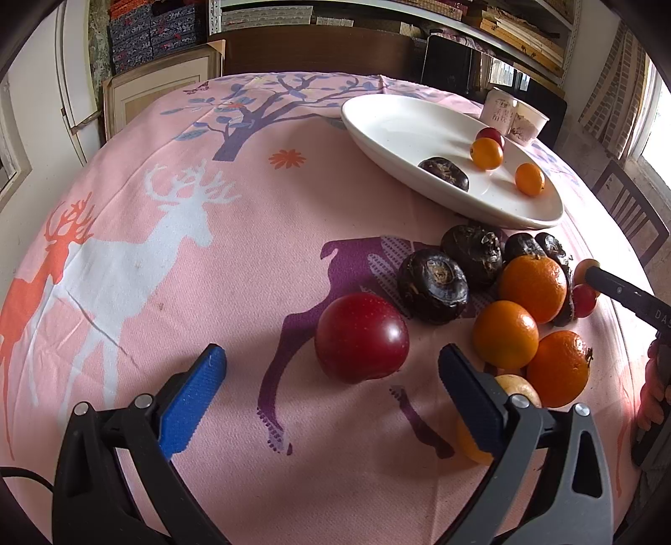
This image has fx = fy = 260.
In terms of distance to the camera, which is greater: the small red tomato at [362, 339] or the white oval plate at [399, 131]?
white oval plate
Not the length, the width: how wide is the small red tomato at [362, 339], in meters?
0.036
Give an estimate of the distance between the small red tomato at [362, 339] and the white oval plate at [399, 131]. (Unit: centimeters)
26.1
